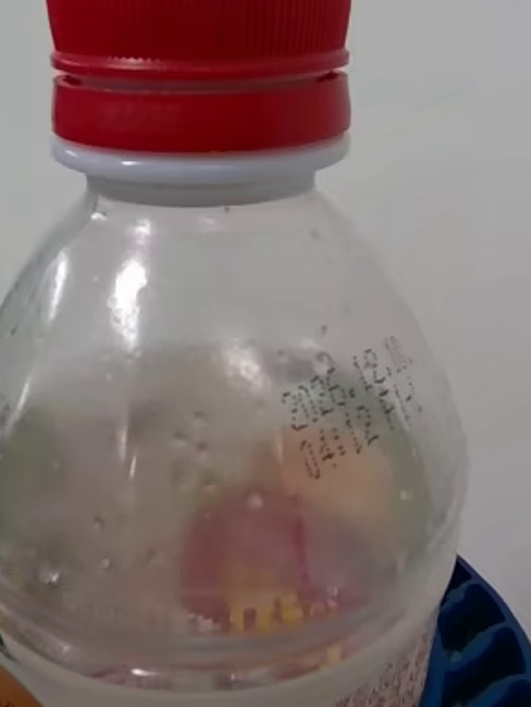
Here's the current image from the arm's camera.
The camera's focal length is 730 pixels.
In camera coordinates, pixel (487, 325) has a depth of 0.230 meters.
From pixel (418, 112) to pixel (495, 87) it is 0.026 meters.
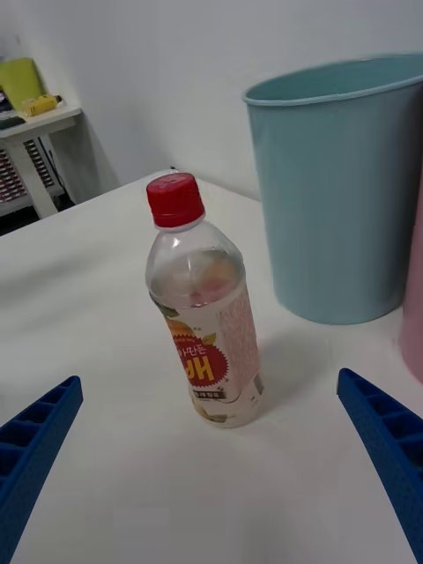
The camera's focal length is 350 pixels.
In camera coordinates, pixel (242, 434) has a depth of 0.289 meters.
From pixel (319, 463) to pixel (85, 497) it is 0.186 meters.
